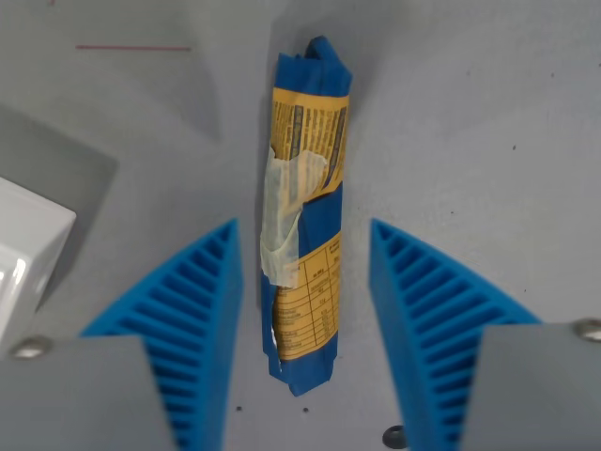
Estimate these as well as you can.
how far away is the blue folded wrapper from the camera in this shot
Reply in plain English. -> Depth: 20.4 centimetres.
